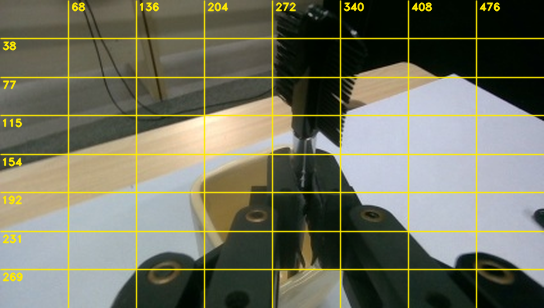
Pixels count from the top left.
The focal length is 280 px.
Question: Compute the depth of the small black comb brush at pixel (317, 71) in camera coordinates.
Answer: approx. 7.5 cm

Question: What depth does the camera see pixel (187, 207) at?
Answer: approx. 26.9 cm

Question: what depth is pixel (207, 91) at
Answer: approx. 159.2 cm

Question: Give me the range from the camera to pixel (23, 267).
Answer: approx. 21.5 cm

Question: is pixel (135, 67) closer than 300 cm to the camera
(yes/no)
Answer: yes

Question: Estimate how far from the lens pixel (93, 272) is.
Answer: approx. 21.8 cm

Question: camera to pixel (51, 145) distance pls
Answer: approx. 118.0 cm

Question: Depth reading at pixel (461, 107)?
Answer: approx. 45.8 cm

